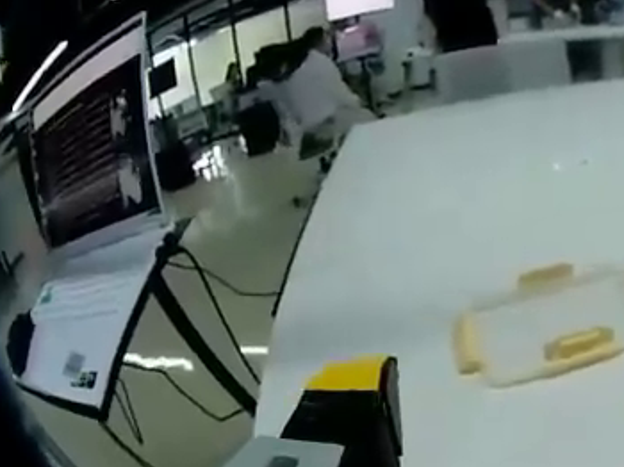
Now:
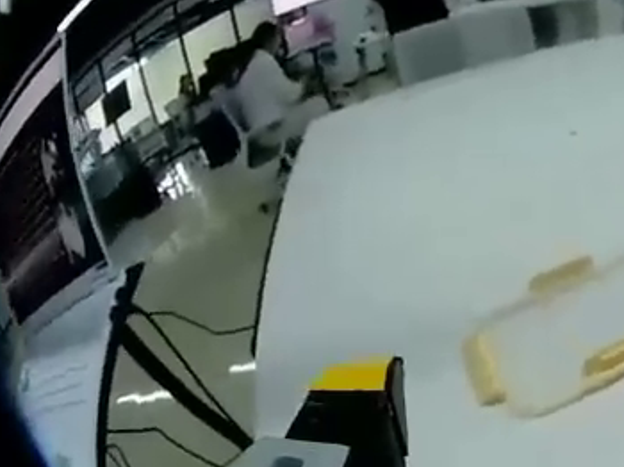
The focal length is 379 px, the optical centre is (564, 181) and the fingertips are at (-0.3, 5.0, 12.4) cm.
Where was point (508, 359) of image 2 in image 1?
[488, 339]
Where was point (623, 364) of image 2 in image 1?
[580, 353]
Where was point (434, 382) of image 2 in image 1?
[424, 350]
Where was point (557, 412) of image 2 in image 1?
[519, 385]
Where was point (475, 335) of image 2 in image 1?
[463, 318]
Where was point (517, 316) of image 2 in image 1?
[500, 308]
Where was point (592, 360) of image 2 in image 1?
[553, 344]
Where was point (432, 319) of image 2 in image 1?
[432, 301]
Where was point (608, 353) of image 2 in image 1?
[568, 340]
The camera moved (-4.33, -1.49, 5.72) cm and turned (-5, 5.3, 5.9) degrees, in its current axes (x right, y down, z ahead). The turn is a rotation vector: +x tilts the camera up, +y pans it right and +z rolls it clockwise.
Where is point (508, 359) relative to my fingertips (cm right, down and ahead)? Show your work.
Same point in image 1: (488, 339)
Lens distortion: large, but it mostly cancels out here
With the camera's turn undone = (488, 339) rotated by (5, -5.3, -5.9) degrees = (469, 313)
Parallax in y = 313 - 359 = -46 px
Pixels from centre = 313 - 181 = 132 px
Depth = (focal length · move down - pixels from centre · move ahead) / parallax = (379 · (-1.49) - 132 · 5.72) / (-46) = (-564.71 - 755.04) / (-46) = -1319.75 / (-46) = 28.7 cm
Right of the camera ≈ -4.7 cm
Down from the camera ≈ 14.8 cm
Offset = (right, down, depth) - fingertips = (-4.7, 14.8, 28.7) - (-0.3, 5.0, 12.4) = (-4.4, 9.8, 16.3) cm
Would the fingertips close on that exact spot? no
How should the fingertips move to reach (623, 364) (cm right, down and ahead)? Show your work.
Same point in image 1: (580, 353)
Lens distortion: large, but it mostly cancels out here
With the camera's turn undone = (580, 353) rotated by (5, -5.3, -5.9) degrees = (560, 314)
Parallax in x = 560 - 623 = -63 px
Pixels from centre = 560 - 564 = -4 px
Depth = (focal length · move right - pixels from centre · move ahead) / parallax = (379 · (-4.33) - (-4) · 5.72) / (-63) = (-1641.07 - (-22.88)) / (-63) = -1618.19 / (-63) = 25.7 cm
Right of the camera ≈ 4.3 cm
Down from the camera ≈ 13.6 cm
Offset = (right, down, depth) - fingertips = (4.3, 13.6, 25.7) - (-0.3, 5.0, 12.4) = (4.6, 8.6, 13.3) cm
Would the fingertips close on that exact spot? no
